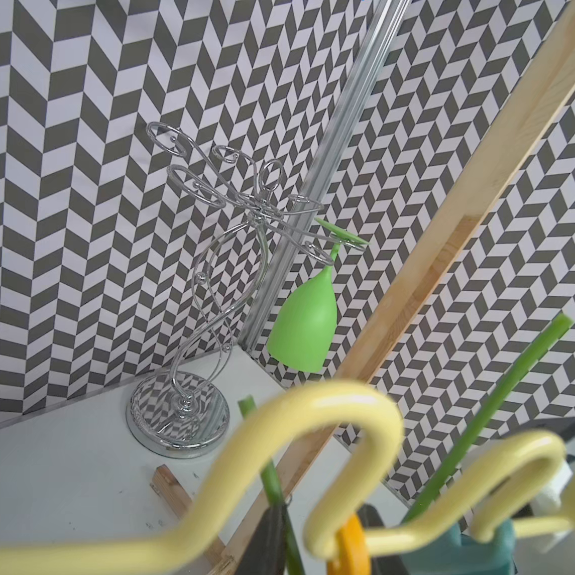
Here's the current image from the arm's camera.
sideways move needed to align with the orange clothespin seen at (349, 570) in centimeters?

0.9 centimetres to the right

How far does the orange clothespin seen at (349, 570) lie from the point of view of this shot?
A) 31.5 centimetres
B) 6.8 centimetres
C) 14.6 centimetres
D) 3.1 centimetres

B

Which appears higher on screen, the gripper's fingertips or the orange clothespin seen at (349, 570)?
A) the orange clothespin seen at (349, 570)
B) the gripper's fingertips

B

